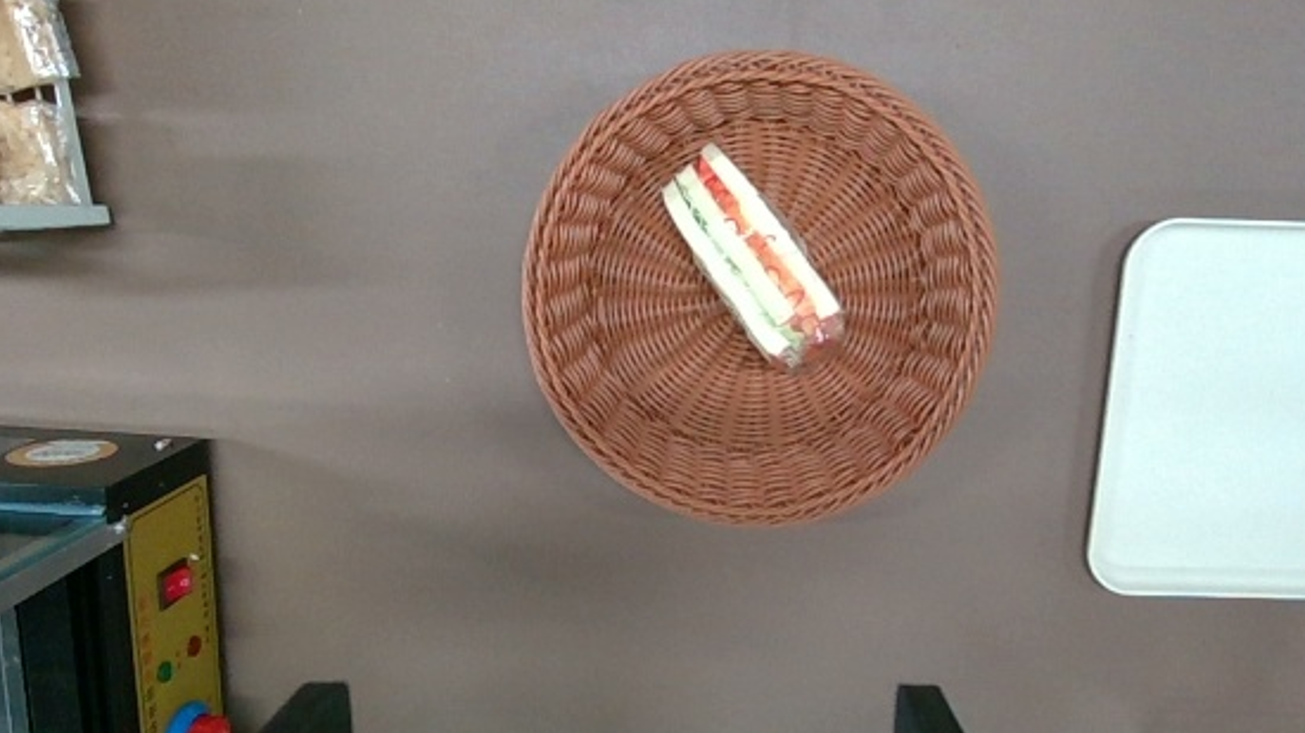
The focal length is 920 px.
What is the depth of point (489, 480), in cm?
65.8
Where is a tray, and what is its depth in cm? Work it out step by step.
Pixel: (1287, 416)
Opposite edges: (1267, 599), (1276, 222)
Size in the image = sqrt((1276 - 1267)**2 + (599 - 222)**2) = 377 px
Actual size ~ 27.2 cm
Depth = focal length * actual size / size in the image = 920 * 27.2 / 377 = 66.4 cm
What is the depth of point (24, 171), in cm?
57.6
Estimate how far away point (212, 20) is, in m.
0.592
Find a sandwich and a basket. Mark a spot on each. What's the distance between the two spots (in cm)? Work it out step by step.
Sandwich: at (753, 262), depth ~ 52.2 cm
Basket: at (883, 392), depth ~ 62.3 cm
Gap across the image ~ 11.9 cm
Depth gap = 62.3 - 52.2 = 10.1 cm
Straight-line distance = sqrt(gap across the image**2 + depth gap**2) = sqrt(11.9**2 + 10.1**2) = 15.6 cm
